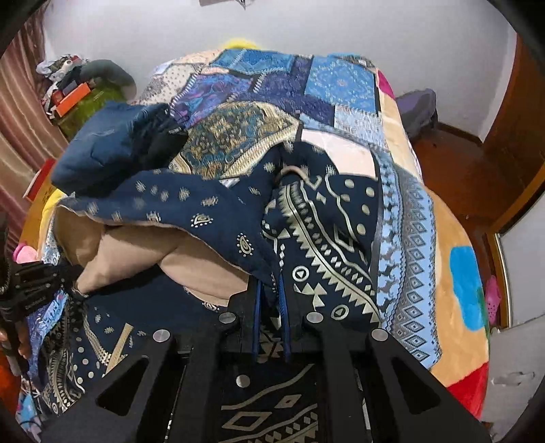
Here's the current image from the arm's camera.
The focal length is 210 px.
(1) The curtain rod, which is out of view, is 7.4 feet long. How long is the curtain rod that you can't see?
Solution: The curtain rod is 7.4 feet long.
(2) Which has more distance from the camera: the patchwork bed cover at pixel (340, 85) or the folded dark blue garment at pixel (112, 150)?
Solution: the patchwork bed cover
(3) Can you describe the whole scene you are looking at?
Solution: I see dark blue patterned fabric with a beige underside spread over a bed with a patchwork cover, and a plain dark blue cloth bundle beside it. There is some clutter and a curtain on the left, and a strip of wooden floor on the right. Black gripper parts reach in from the bottom and the left edge.
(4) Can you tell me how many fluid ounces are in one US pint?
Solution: 16 US fluid ounces
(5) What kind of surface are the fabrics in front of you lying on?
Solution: They are lying on a bed with a colorful patchwork cover.
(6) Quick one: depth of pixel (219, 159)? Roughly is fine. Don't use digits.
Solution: twenty-six centimetres
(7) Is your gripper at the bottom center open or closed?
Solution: It looks nearly closed, with its tips close together at the dark blue fabric.
